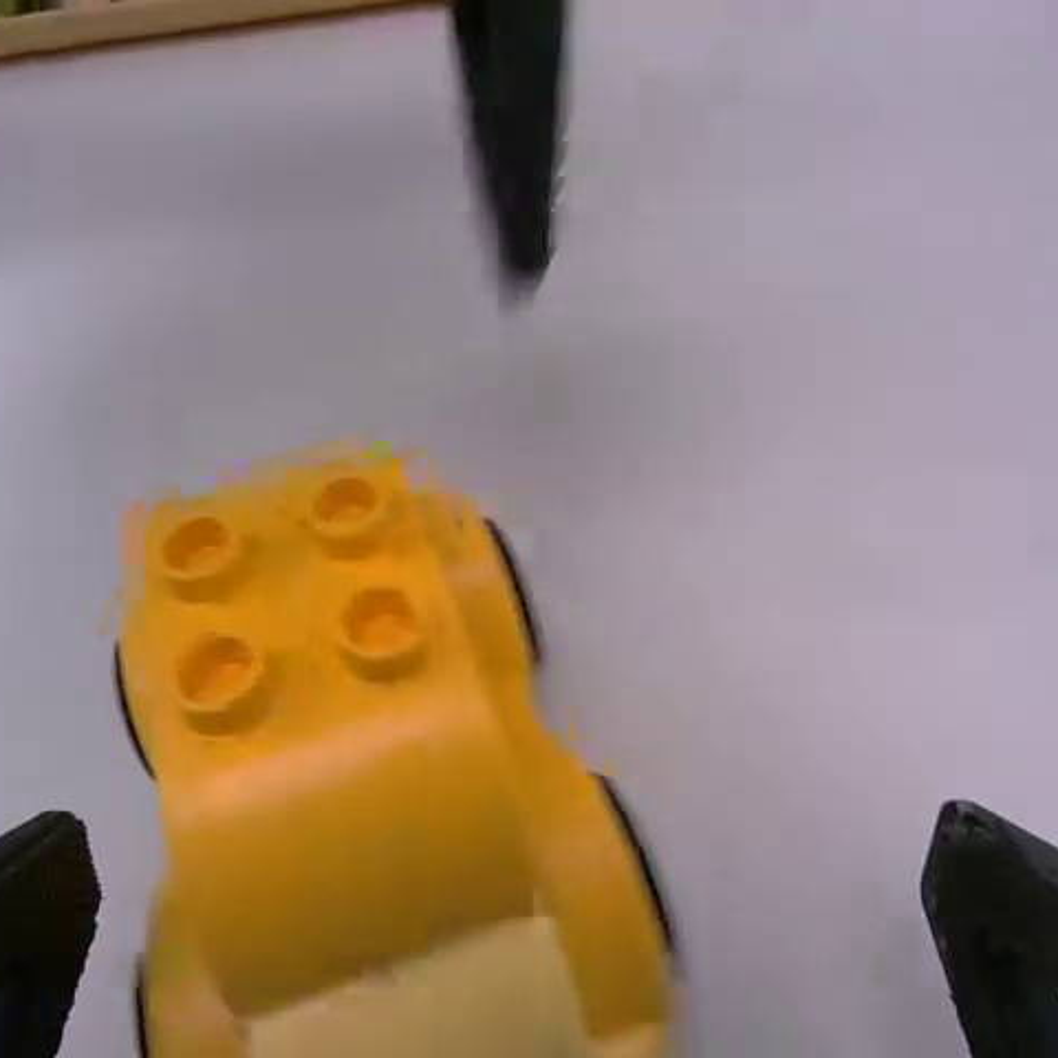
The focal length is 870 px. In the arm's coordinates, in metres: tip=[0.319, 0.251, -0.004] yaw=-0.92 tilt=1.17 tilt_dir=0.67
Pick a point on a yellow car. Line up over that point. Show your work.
Yellow car: at (378, 752)
Going straight down, the gripper lands at: (507, 856)
Offset right in the image ≈ -0.010 m
Offset up in the image ≈ 0.003 m
Image right, in the arm's axes = (cos(yaw), sin(yaw)) = (cos(-0.92), sin(-0.92)) = (0.606, -0.796)
Image up, in the arm's axes = (-sin(yaw), cos(yaw)) = (0.796, 0.606)
Move = offset right × image right + offset up × image up = -0.010 × (0.606, -0.796) + 0.003 × (0.796, 0.606) = (-0.004, 0.010) m
New position = tip + move = (0.319, 0.251) + (-0.004, 0.010) = (0.315, 0.261) m
Length of the move = √((-0.004)² + 0.010²) = 0.011 m
Already lined up (within 0.02 m)? 0.011 < 0.02, so yes
